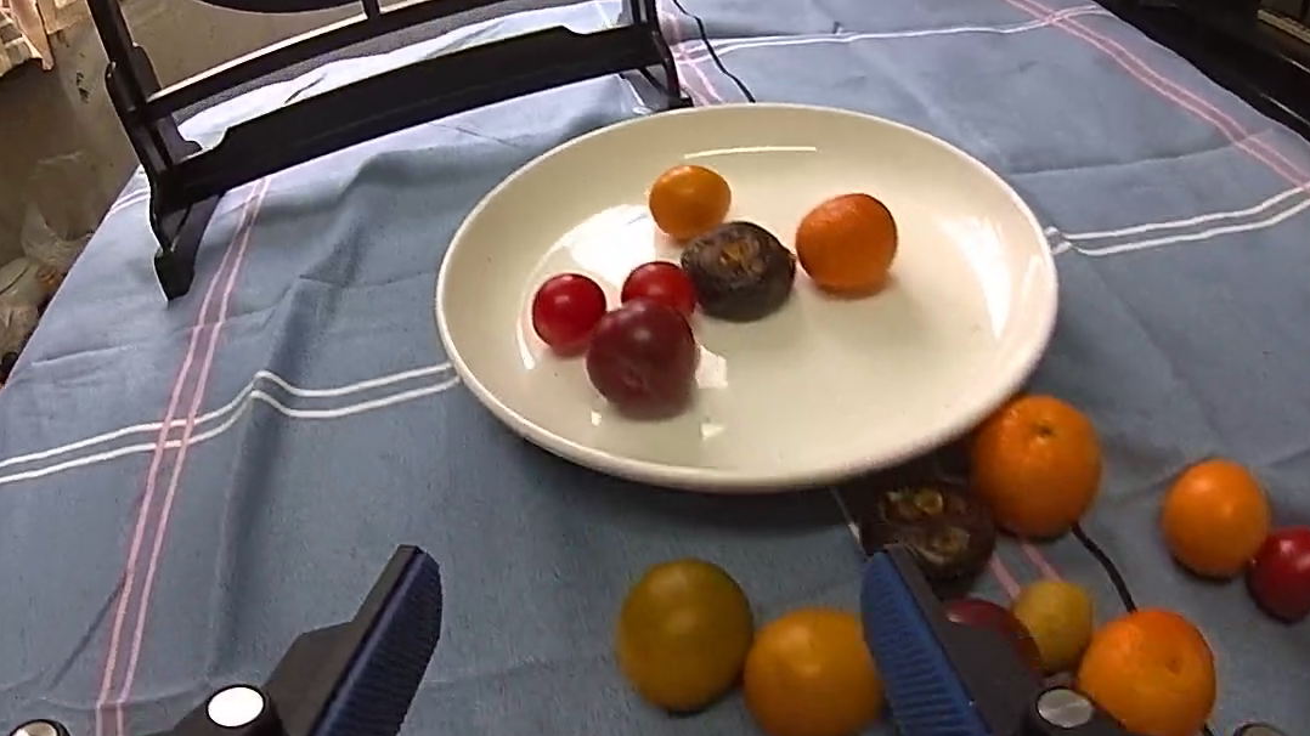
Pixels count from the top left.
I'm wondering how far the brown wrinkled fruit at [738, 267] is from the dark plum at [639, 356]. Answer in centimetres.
6.7 cm
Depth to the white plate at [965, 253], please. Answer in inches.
12.4 in
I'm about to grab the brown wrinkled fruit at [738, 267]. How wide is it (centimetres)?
4.2 cm
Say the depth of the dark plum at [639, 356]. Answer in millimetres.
252 mm
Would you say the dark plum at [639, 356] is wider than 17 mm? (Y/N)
Y
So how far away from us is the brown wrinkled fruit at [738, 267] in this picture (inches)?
11.5 in
